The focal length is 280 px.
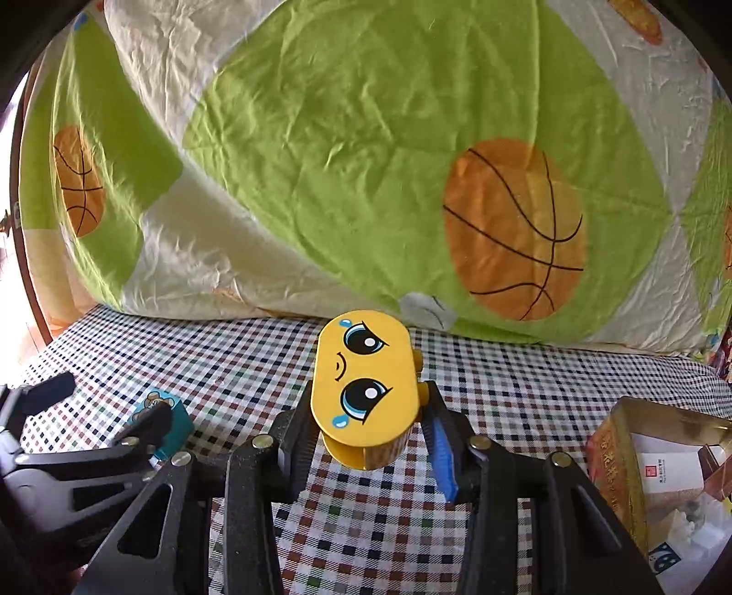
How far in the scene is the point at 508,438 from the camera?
18.6 centimetres

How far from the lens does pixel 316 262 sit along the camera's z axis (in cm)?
25.2

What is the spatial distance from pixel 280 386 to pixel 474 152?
0.24 meters

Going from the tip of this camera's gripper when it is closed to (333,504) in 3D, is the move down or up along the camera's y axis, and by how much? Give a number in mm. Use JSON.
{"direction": "down", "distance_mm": 77}

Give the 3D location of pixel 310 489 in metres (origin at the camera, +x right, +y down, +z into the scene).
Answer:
(-0.036, 0.108, 0.149)

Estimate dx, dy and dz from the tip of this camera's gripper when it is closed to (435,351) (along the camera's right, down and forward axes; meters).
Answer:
(0.066, 0.000, 0.148)

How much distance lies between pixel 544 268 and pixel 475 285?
71mm

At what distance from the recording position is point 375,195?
0.660 feet

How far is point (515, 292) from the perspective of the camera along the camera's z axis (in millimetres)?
231

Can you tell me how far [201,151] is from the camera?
0.19m

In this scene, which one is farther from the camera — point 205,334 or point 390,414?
point 205,334

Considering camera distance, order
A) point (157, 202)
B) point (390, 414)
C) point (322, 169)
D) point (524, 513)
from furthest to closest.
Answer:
point (157, 202), point (322, 169), point (524, 513), point (390, 414)

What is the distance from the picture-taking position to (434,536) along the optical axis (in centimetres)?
12.3

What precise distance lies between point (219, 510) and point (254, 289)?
0.21 m

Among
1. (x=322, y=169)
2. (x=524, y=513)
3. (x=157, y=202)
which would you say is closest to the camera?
(x=524, y=513)

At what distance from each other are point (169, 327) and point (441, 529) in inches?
13.37

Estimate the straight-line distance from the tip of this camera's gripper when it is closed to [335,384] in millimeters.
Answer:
36

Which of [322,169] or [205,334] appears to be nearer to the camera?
[322,169]

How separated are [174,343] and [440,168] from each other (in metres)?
0.31

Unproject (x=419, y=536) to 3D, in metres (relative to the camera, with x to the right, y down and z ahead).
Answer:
(0.029, 0.128, 0.124)

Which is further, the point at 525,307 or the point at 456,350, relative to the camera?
the point at 456,350

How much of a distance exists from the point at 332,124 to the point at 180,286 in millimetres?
234

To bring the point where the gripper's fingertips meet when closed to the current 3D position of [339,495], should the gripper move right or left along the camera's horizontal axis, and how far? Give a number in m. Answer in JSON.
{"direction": "left", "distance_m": 0.019}

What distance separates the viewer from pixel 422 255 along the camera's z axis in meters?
0.22

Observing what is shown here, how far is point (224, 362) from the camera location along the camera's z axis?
24.1cm

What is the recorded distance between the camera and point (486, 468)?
6.2cm

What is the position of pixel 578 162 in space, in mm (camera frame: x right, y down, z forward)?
(181, -133, 166)
